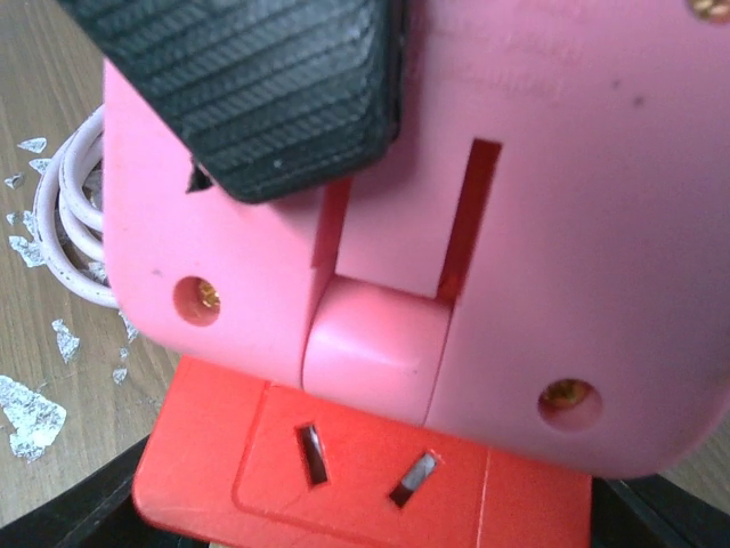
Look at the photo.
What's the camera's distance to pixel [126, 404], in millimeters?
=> 151 mm.
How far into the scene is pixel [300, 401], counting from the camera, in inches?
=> 2.2 in.
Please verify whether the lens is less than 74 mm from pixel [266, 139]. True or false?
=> True.
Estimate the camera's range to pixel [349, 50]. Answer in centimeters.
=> 3.2 cm.
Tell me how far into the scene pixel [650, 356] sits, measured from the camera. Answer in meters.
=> 0.041 m.
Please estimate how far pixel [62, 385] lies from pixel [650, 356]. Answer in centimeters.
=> 17.6 cm.
